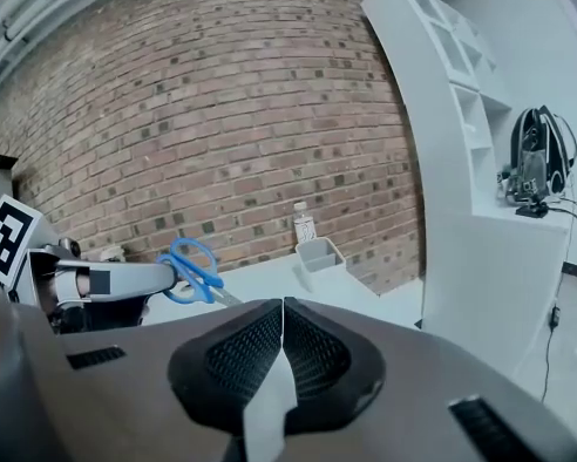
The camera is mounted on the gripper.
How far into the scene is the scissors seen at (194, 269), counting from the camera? 17.4 cm
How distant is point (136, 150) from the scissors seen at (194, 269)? 65.7 cm
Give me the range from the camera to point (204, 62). 47.1 cm
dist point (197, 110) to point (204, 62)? 21.9 cm
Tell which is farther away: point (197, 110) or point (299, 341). Point (197, 110)
